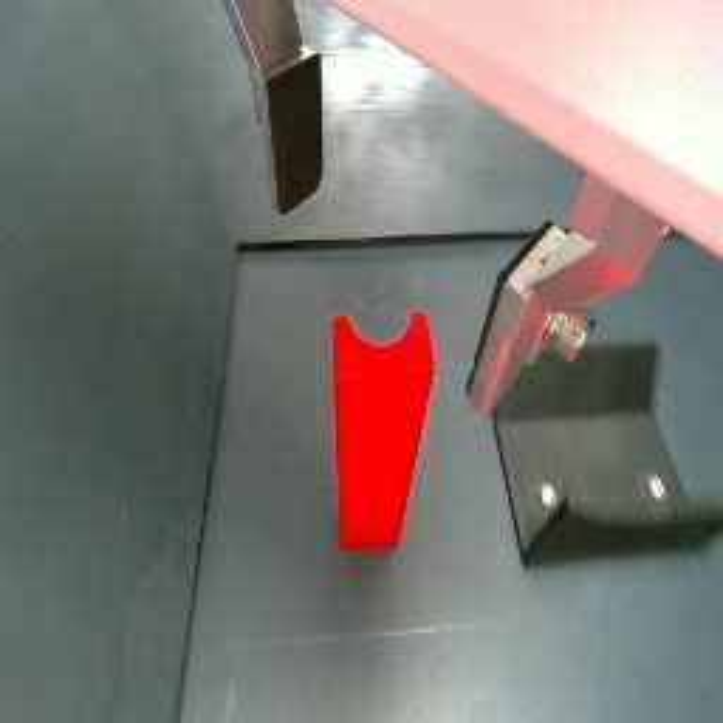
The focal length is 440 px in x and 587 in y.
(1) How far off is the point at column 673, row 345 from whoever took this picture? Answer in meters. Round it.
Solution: approximately 0.36 m
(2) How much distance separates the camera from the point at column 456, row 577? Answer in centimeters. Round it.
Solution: approximately 28 cm
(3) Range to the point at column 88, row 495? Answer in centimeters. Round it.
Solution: approximately 24 cm
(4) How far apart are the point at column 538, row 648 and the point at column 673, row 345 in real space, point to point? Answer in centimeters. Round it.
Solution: approximately 23 cm
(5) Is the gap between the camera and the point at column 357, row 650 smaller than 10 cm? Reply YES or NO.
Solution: NO
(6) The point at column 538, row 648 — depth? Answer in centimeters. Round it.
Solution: approximately 26 cm
